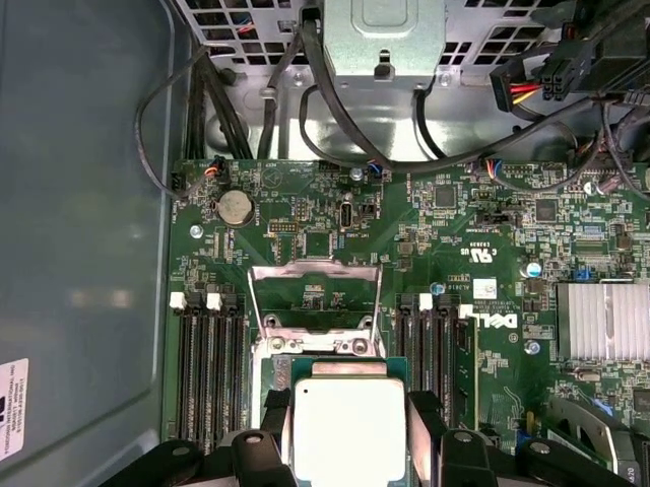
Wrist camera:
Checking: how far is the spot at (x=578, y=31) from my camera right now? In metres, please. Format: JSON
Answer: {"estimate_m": 0.156}
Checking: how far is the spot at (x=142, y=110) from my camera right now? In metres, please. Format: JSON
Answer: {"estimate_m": 0.203}
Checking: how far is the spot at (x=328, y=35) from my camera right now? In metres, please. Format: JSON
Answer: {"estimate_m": 0.159}
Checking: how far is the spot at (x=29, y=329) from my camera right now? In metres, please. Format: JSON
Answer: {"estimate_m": 0.135}
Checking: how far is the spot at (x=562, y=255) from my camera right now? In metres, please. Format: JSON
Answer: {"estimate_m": 0.228}
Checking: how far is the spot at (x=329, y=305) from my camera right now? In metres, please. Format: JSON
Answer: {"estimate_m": 0.232}
